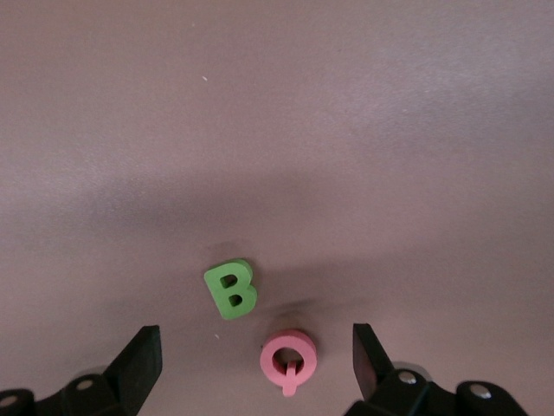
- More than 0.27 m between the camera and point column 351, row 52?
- no
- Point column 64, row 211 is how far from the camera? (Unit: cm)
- about 19.5 cm
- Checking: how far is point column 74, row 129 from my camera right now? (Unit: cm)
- about 18.6 cm
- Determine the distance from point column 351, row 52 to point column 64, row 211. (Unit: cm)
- about 18.4 cm
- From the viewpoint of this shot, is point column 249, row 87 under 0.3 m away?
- yes
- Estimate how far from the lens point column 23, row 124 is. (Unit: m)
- about 0.188 m
